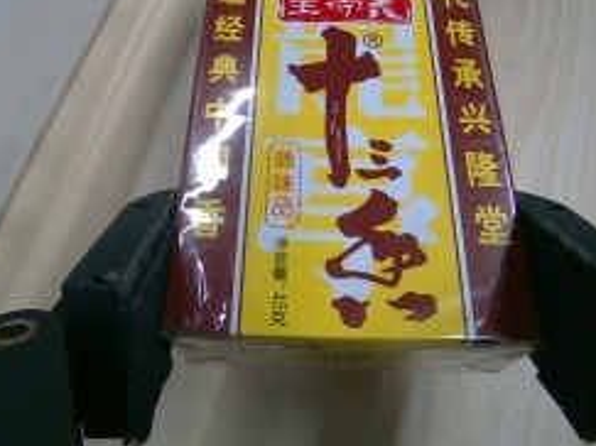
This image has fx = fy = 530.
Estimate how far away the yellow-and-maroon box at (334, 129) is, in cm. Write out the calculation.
Actual span: about 5.1 cm
Endpoints: (189, 125), (500, 135)
Span in pixels = sqrt((500 - 189)^2 + (135 - 125)^2) = 311 px
Depth = focal length * actual span / span in pixels = 530 * 5.1 / 311 = 8.7 cm
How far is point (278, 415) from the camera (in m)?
0.12
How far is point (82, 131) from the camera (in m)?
0.15
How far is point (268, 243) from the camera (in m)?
0.08
